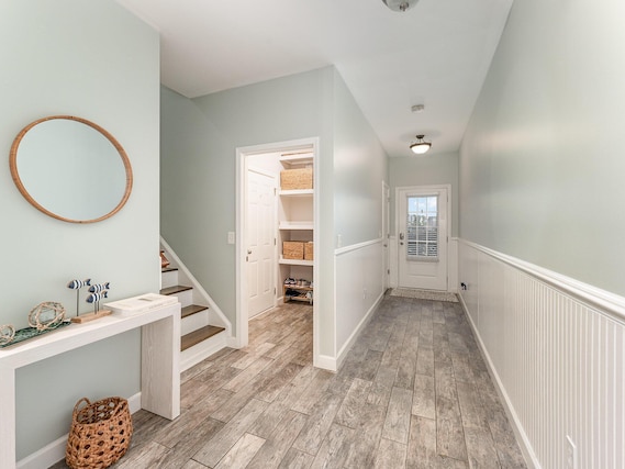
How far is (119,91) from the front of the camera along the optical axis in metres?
1.76

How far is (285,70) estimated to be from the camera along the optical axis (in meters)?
2.61

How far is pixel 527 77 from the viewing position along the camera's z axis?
5.27 feet

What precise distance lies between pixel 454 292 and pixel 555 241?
4.78 meters

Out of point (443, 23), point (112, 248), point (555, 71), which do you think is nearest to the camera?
point (555, 71)

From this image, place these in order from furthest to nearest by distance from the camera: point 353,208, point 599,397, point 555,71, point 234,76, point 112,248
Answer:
1. point 353,208
2. point 234,76
3. point 112,248
4. point 555,71
5. point 599,397

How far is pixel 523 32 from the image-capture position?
168 cm

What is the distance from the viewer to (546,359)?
1368 mm

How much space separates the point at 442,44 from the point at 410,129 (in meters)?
2.05

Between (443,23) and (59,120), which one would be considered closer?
(59,120)

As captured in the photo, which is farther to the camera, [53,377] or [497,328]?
[497,328]

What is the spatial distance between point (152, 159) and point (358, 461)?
7.27 ft

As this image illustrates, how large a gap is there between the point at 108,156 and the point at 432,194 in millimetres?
5383

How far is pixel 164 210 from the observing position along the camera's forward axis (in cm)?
328

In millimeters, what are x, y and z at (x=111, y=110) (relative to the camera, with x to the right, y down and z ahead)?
(-1212, -745, 1723)

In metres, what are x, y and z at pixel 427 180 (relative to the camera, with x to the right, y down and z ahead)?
(2.21, -1.04, 5.79)

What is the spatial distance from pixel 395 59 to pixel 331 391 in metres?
2.71

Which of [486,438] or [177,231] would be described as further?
[177,231]

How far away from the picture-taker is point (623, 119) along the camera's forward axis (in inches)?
34.1

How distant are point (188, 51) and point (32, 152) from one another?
4.83ft

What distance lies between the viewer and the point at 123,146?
179cm

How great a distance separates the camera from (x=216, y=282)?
303cm

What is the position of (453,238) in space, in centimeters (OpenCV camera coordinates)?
(261, 9, 561)
